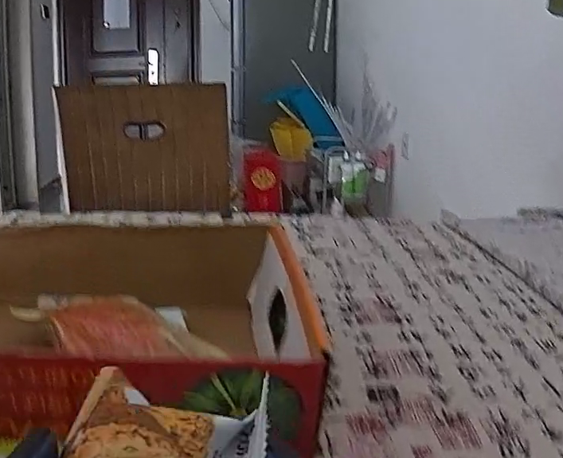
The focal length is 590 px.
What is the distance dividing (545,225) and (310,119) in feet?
6.955

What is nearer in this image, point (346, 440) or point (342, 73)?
point (346, 440)

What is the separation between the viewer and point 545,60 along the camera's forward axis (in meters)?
1.132

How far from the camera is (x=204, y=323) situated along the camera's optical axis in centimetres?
44.4

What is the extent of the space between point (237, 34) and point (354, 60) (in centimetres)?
71.6

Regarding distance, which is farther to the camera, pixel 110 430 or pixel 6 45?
pixel 6 45

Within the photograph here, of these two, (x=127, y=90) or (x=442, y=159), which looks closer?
(x=127, y=90)

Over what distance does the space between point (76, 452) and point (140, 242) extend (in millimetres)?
344

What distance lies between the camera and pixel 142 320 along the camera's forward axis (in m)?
0.355

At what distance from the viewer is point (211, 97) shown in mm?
1361

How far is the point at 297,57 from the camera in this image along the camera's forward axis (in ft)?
10.307

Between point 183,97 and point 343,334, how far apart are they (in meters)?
1.009

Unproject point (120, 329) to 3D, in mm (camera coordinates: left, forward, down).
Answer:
(96, 342, 60)

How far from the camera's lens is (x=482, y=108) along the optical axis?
1.445 meters

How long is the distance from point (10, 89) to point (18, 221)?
3465mm

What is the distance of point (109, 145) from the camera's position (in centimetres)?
126.5

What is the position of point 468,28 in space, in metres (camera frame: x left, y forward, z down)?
(-0.523, 1.492, -0.544)

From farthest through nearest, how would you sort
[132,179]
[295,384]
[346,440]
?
[132,179], [346,440], [295,384]

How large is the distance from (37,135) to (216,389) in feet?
13.903

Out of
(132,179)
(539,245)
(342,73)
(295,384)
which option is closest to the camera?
(295,384)

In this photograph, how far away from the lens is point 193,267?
46.5 centimetres

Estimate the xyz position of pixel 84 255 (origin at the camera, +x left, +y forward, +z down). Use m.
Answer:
(0.155, 0.452, 0.020)

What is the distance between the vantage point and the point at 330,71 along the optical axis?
10.400 feet
